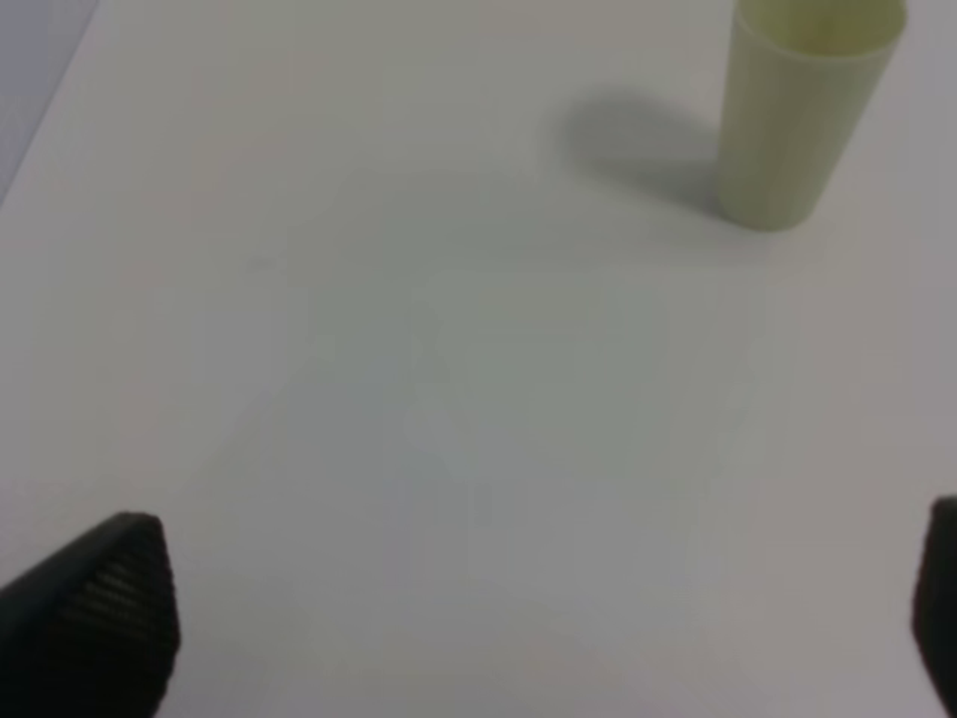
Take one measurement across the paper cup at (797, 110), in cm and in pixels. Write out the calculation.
Actual size ≈ 5.7 cm
Endpoints: (725, 101), (859, 118)
Size in the image = √((859 − 725)² + (118 − 101)²) = 135 px
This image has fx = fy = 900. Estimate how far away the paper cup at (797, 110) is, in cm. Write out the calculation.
Distance = focal length × actual size / size in the image = 900 × 5.7 / 135 = 38.0 cm
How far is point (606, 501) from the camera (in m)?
0.37
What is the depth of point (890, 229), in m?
0.46
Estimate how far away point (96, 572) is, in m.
0.10
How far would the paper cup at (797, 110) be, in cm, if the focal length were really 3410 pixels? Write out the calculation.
Distance = focal length × actual size / size in the image = 3410 × 5.7 / 135 = 144.0 cm
